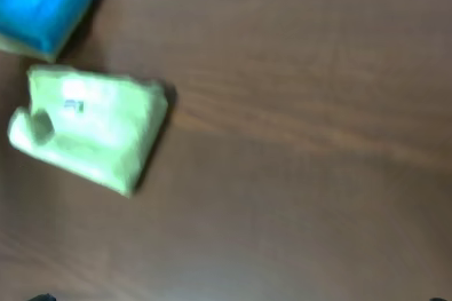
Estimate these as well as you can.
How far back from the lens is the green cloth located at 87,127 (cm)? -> Approx. 38 cm.
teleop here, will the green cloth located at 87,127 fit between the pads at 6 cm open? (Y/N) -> N.
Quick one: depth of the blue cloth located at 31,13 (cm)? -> Approx. 44 cm.
